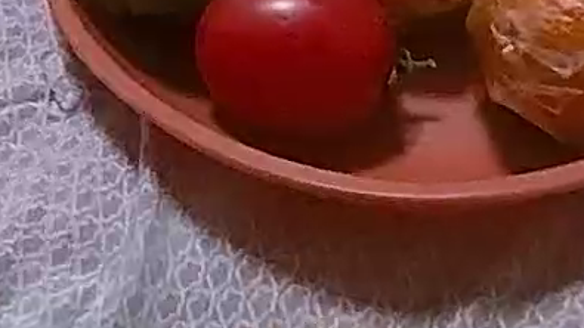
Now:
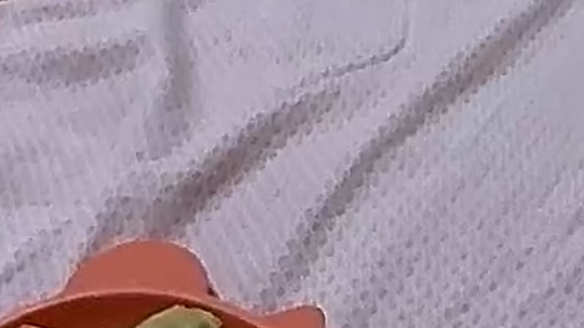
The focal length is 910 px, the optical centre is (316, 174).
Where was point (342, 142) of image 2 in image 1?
out of view
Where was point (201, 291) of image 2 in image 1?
out of view
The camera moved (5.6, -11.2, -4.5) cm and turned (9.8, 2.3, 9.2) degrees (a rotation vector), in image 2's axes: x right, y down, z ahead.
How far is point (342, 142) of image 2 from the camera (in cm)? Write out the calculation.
Same point in image 1: out of view, so can't triangulate
Depth by eye ~ 31.5 cm
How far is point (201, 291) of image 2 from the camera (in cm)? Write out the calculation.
Same point in image 1: out of view, so can't triangulate
Depth by eye ~ 27.4 cm
